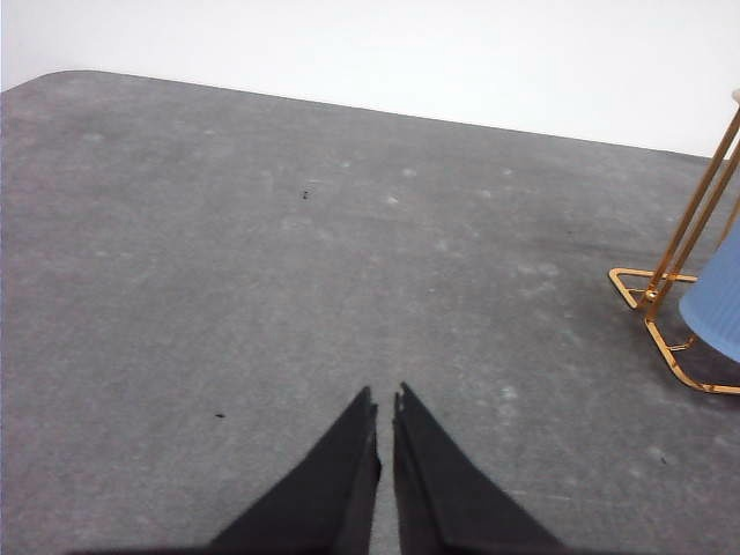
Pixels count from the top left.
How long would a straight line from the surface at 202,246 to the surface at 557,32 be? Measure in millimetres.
Approximately 510 mm
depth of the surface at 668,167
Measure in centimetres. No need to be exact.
Approximately 66 cm
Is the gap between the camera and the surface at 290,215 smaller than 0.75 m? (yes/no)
Yes
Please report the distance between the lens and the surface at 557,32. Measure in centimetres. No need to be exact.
Approximately 64 cm
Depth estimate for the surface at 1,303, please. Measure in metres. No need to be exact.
Approximately 0.29 m
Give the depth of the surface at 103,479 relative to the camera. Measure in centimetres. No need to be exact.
Approximately 21 cm
